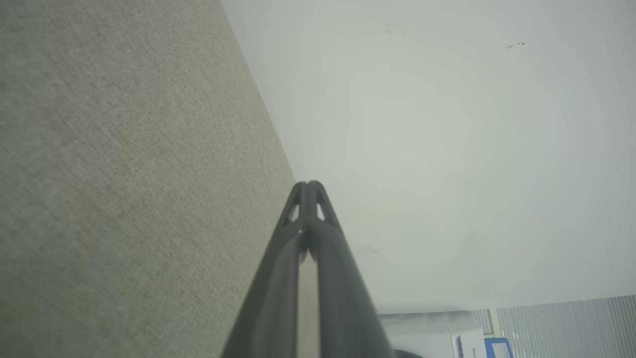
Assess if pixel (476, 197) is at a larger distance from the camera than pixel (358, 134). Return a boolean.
True

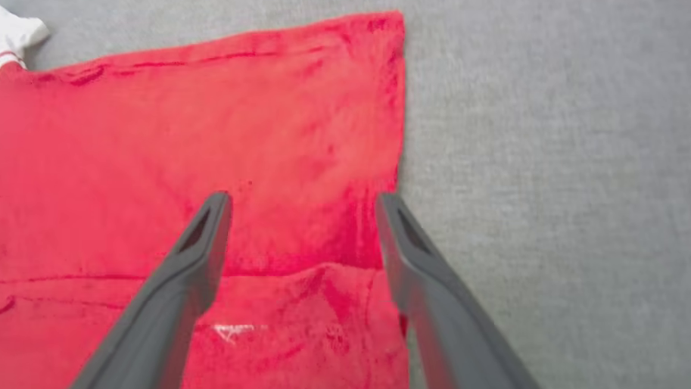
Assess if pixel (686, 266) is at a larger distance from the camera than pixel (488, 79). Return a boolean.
False

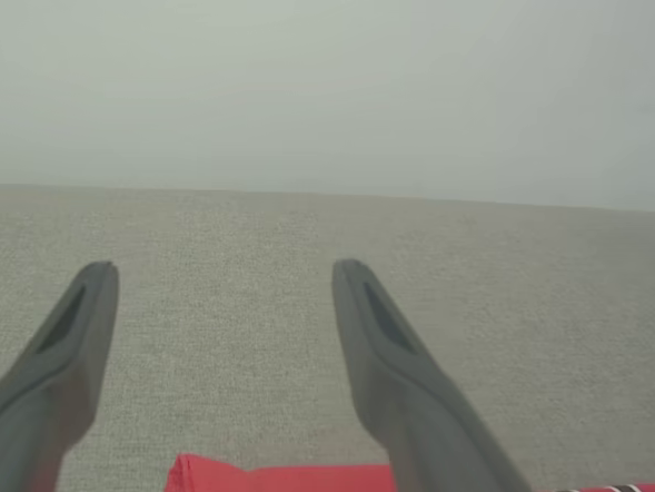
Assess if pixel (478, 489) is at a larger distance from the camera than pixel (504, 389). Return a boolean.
False

